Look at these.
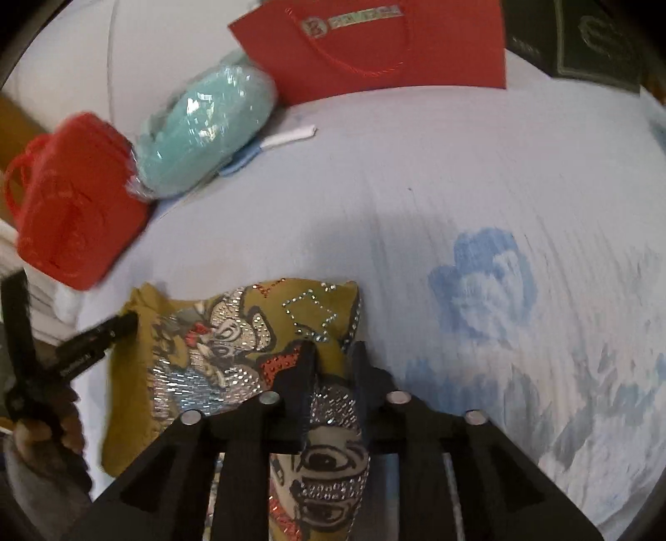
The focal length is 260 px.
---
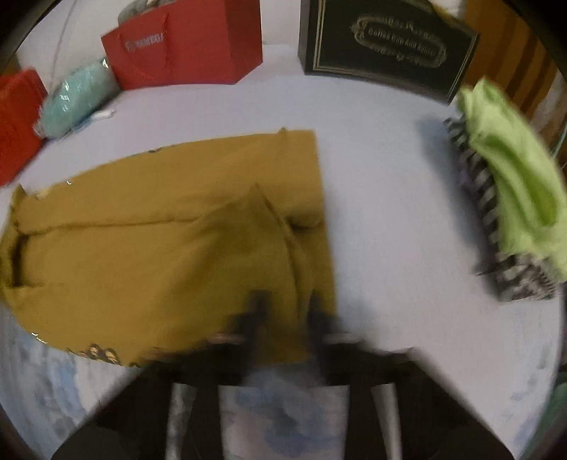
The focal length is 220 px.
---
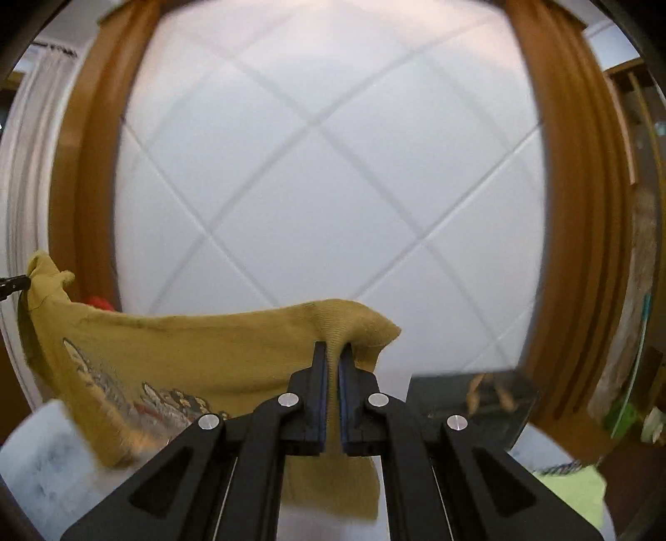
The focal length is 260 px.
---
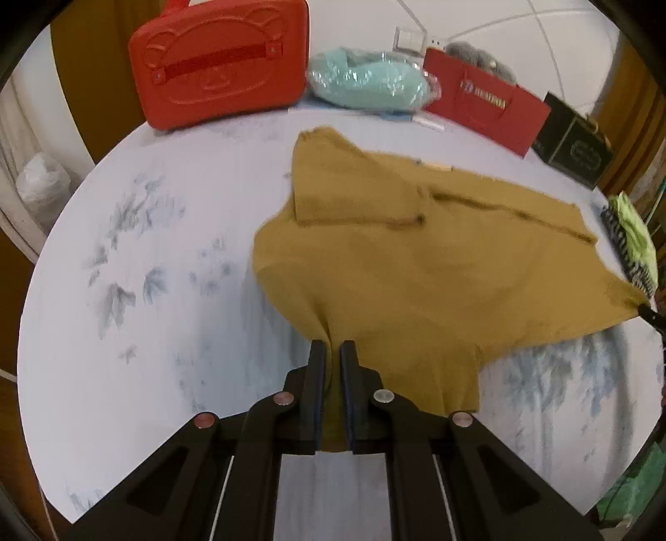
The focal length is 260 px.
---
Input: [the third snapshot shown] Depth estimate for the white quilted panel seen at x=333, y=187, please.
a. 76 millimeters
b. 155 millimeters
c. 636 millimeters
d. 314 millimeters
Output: c
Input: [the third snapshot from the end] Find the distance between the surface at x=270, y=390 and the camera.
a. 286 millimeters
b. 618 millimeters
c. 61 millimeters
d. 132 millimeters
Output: d
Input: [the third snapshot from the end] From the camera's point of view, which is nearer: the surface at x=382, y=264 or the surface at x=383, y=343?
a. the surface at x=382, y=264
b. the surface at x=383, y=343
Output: b
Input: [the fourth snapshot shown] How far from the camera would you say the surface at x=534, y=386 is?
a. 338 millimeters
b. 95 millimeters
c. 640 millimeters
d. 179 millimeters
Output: d
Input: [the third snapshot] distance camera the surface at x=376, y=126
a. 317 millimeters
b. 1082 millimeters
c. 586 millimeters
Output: c
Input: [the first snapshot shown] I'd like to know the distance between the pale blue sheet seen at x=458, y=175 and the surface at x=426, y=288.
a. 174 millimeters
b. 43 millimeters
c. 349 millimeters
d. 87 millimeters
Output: d
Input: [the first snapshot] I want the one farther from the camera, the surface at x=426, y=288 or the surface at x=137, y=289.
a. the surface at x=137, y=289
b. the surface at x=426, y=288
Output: a
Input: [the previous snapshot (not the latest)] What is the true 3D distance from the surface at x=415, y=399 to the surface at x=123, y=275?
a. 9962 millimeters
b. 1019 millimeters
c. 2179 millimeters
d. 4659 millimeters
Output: b
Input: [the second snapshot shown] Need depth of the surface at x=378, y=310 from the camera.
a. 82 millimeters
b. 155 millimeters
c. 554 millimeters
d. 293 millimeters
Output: b
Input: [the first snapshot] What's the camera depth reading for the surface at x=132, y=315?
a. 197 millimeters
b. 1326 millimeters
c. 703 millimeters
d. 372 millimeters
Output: a
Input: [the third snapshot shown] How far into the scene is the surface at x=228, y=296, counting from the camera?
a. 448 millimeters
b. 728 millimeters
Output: b
